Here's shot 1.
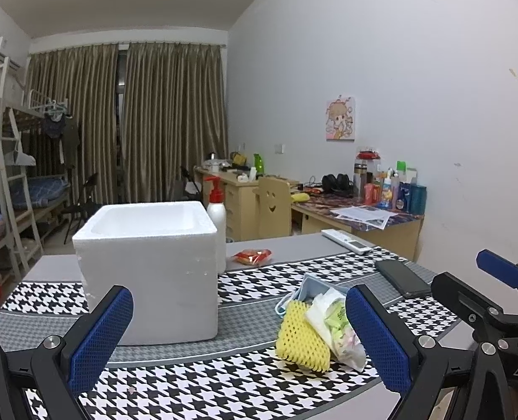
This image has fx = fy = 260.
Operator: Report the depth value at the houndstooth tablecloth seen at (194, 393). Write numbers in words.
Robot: Two hundred nineteen millimetres
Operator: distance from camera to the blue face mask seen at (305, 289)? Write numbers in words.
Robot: Four hundred eleven millimetres
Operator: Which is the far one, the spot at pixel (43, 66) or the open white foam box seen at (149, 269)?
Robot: The spot at pixel (43, 66)
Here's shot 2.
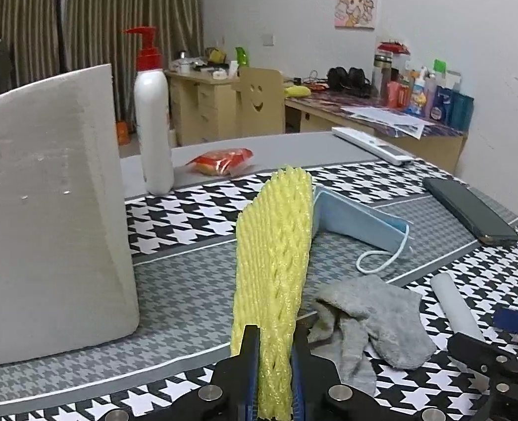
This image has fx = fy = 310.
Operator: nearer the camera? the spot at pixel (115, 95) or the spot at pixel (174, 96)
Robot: The spot at pixel (174, 96)
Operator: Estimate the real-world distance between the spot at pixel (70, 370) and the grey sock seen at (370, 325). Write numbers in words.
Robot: One hundred ninety-one millimetres
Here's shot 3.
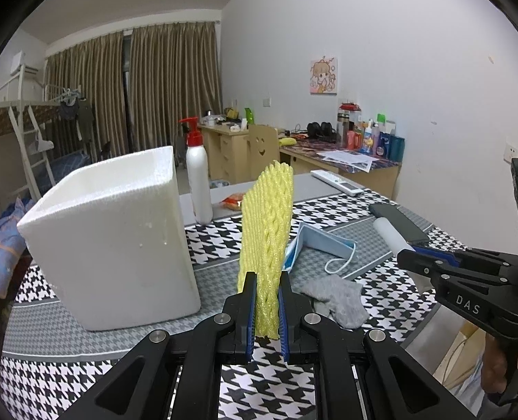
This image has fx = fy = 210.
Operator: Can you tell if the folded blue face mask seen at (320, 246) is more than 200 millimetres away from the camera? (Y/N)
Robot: Y
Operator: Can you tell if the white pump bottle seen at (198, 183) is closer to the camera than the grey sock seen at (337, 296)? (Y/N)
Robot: N
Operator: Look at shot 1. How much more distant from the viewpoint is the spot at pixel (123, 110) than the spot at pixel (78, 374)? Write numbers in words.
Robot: Three thousand one hundred twenty-one millimetres
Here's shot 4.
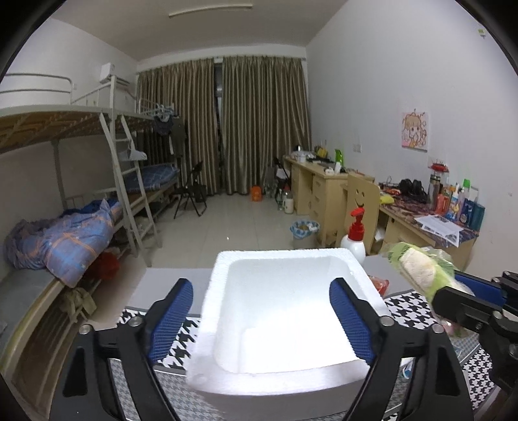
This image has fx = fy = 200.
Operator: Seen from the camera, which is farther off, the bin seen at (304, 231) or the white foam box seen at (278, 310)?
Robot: The bin
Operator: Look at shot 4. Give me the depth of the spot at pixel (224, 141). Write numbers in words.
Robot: Three thousand two hundred sixty-eight millimetres
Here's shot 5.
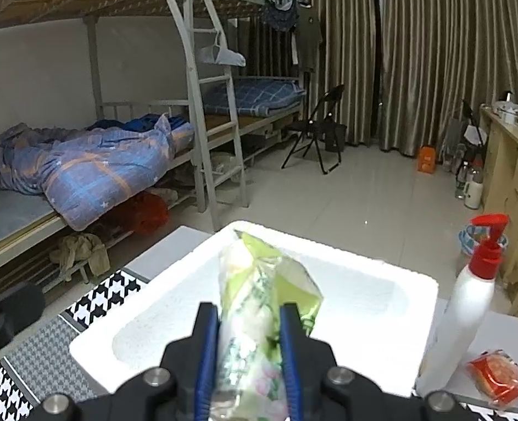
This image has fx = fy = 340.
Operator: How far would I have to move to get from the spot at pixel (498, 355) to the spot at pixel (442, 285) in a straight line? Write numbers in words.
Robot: One thousand three hundred ninety-two millimetres
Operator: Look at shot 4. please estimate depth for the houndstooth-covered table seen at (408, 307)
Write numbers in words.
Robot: Three hundred eight millimetres
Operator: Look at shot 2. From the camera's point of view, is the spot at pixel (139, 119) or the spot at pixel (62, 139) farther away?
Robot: The spot at pixel (139, 119)
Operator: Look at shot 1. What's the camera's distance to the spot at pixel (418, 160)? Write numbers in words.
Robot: One thousand one hundred thirty-seven millimetres
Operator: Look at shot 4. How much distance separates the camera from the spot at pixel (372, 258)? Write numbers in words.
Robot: Four hundred eighty-six millimetres
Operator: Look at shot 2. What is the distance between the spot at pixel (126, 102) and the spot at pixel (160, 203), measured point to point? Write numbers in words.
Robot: Three thousand four hundred twenty-eight millimetres
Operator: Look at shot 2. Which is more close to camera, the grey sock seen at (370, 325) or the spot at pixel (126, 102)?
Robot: The grey sock seen at (370, 325)
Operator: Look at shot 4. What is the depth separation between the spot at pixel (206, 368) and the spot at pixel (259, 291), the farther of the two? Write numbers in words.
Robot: One hundred forty-two millimetres
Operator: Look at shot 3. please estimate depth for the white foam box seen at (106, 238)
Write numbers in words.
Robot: One hundred thirty-five millimetres
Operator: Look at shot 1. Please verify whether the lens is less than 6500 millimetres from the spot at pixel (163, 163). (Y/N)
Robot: Y
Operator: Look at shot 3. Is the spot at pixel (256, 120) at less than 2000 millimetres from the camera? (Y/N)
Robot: N
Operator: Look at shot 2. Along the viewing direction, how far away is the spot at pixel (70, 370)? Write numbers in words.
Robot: One hundred forty-three millimetres
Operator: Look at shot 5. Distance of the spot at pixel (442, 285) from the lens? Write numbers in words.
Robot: One thousand four hundred ninety-four millimetres
